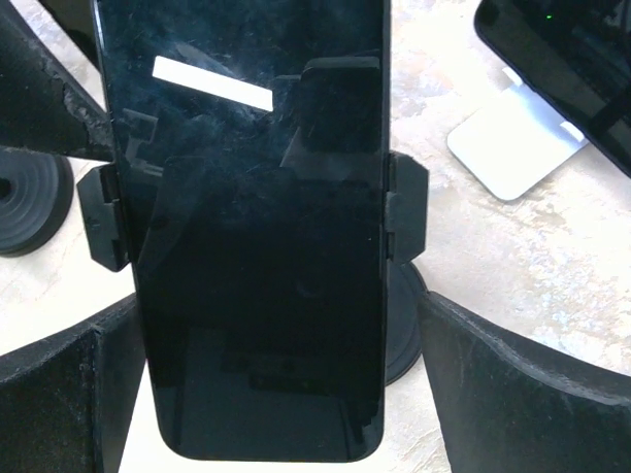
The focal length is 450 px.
lateral correction for the white stand seen at (516, 139) = right: 163 mm
lateral correction for the black phone seen at (616, 57) = right
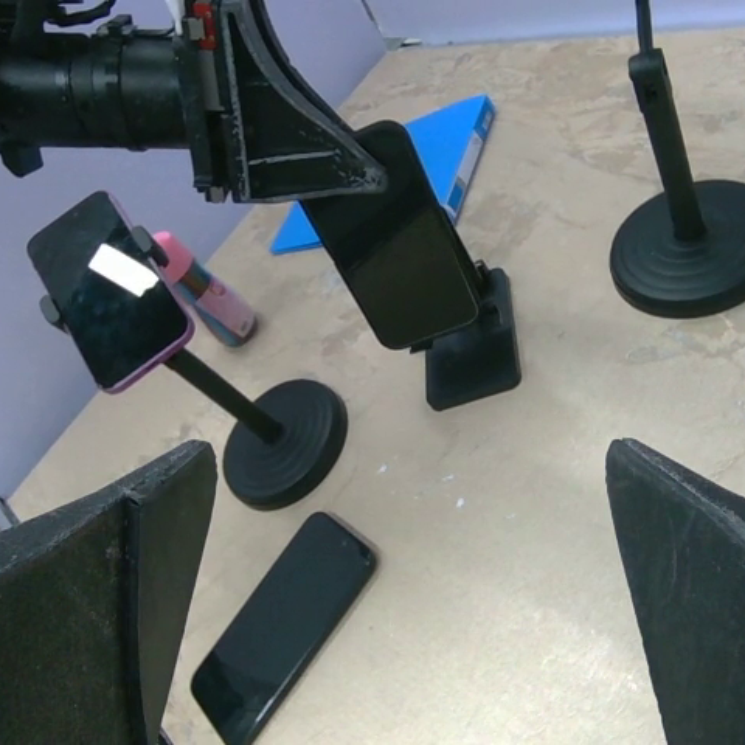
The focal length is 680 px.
lateral correction for the black folding stand seen at (287, 433) = left: 99 mm
lateral correction for the thin-stemmed round-base stand seen at (682, 278) = right
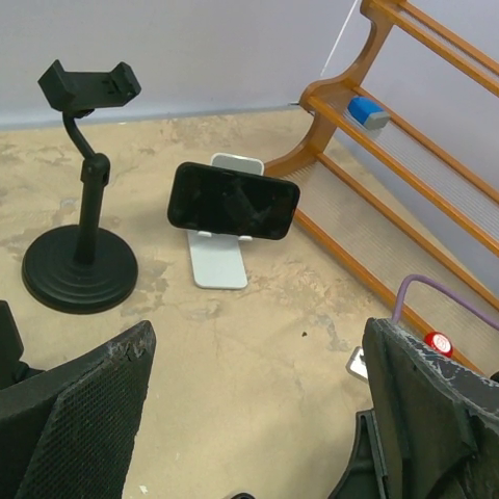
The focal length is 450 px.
lateral correction for the white stand seen at (215, 254) = left: 87 mm
lateral correction for the phone stand seen at (78, 264) = left
